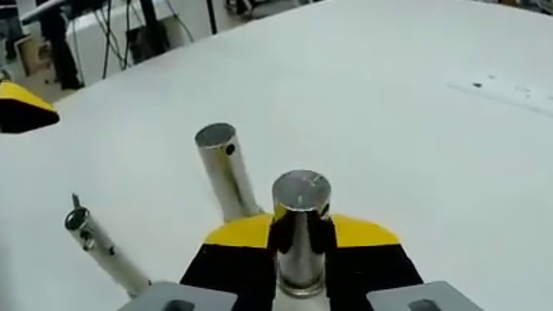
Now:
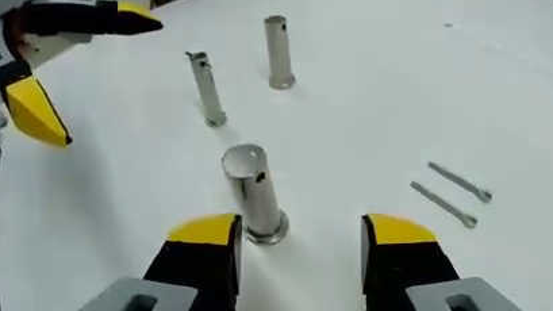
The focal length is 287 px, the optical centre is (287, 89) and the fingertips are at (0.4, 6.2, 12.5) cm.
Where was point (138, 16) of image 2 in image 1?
[25, 105]
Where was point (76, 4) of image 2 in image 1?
out of view
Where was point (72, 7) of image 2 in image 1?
out of view
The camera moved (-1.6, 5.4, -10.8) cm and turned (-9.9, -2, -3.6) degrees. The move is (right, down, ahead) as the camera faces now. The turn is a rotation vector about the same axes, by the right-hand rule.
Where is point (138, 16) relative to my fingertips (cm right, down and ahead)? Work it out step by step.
In image 1: (25, 105)
Lens distortion: too large to triangulate
Depth ≈ 22.2 cm
Right of the camera ≈ -13.0 cm
Down from the camera ≈ -6.4 cm
From the fingertips = (right, down, depth) - fingertips = (-13.0, -6.4, 22.2) - (0.4, 6.2, 12.5) = (-13.4, -12.6, 9.7) cm
Between the fingers? no
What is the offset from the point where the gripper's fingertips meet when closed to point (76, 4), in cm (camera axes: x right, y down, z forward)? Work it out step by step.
In image 1: out of view, so can't triangulate
Depth ≈ 18.9 cm
Right of the camera ≈ -18.1 cm
Down from the camera ≈ -7.3 cm
From the fingertips = (right, down, depth) - fingertips = (-18.1, -7.3, 18.9) - (0.4, 6.2, 12.5) = (-18.5, -13.5, 6.4) cm
Between the fingers? no
